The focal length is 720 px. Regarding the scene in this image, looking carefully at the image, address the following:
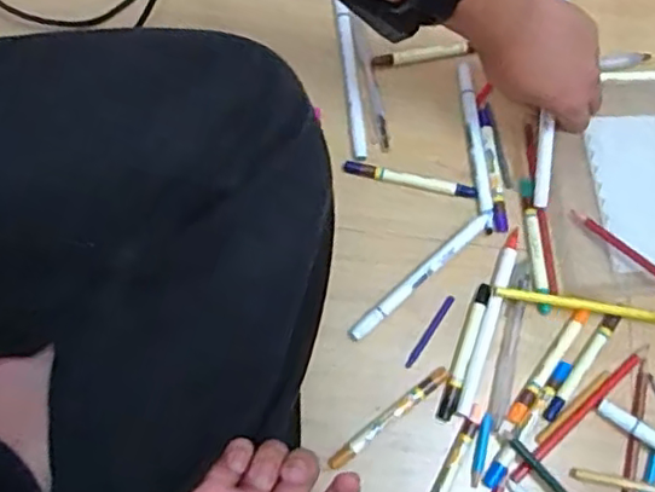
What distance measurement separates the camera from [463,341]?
54.8 cm

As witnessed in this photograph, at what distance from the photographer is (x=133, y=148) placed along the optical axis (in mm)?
389

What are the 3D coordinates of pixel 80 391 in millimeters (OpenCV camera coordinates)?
(-145, 85, 426)

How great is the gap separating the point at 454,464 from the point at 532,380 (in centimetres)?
8.7

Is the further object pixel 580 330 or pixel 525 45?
pixel 580 330

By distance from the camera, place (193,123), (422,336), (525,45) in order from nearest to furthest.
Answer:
1. (193,123)
2. (525,45)
3. (422,336)

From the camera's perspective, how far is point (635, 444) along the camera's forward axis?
1.743 feet

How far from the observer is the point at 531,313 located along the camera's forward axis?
0.56 meters

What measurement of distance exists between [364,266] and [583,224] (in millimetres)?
181

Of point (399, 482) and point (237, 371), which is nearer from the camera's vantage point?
point (237, 371)

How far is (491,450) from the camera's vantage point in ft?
1.75

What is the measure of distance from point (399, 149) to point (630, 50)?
0.23 m

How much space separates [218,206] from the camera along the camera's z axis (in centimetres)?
40.4

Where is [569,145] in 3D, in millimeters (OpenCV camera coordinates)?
(202, -84, 599)

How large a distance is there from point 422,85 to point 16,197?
1.172ft

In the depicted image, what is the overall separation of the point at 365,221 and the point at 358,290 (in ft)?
0.19

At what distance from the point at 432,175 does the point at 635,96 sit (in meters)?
0.20

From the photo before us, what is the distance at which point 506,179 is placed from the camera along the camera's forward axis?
0.59 meters

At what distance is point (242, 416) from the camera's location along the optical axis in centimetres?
43.2

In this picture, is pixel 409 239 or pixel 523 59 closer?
pixel 523 59

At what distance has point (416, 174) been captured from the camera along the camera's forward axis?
0.59m

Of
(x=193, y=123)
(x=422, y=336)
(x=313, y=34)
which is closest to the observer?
(x=193, y=123)

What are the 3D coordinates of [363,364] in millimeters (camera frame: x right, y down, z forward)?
(27, 89, 543)
